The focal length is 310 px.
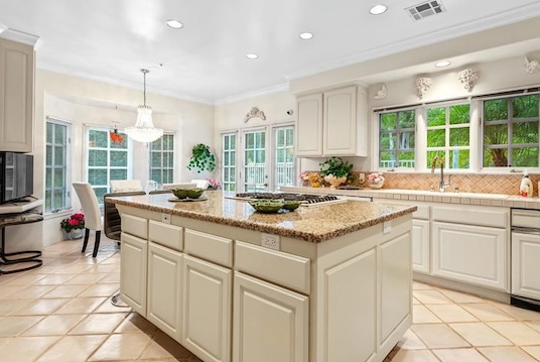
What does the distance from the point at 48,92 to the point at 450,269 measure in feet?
18.4

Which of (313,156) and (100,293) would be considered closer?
(100,293)

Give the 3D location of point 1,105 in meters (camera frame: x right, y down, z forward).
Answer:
(-2.94, -0.83, 3.55)

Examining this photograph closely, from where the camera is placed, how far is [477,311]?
2.63 meters

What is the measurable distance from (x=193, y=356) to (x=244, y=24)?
9.69ft

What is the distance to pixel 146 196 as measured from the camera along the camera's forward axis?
294 centimetres

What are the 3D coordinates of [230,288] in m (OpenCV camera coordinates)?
(-0.20, 0.56, 1.65)

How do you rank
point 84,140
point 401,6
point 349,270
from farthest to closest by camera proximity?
point 84,140 → point 401,6 → point 349,270

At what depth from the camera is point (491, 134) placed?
3.33 meters

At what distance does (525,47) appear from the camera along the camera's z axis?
112 inches

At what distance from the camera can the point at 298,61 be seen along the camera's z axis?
4227mm

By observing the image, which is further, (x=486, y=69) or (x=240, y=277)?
(x=486, y=69)

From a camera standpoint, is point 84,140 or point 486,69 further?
point 84,140

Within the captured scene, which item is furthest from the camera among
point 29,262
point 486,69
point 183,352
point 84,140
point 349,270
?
point 84,140

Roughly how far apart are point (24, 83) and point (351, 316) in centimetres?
429

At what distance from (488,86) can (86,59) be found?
197 inches

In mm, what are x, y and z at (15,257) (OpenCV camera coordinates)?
(-3181, 957, 4095)

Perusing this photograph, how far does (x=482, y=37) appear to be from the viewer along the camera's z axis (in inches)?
117

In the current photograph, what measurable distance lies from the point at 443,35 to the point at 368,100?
125 centimetres

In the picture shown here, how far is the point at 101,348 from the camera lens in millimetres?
2178

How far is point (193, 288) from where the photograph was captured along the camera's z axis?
1880mm

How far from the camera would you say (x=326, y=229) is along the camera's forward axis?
4.48 feet

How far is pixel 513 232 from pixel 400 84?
2.21 meters
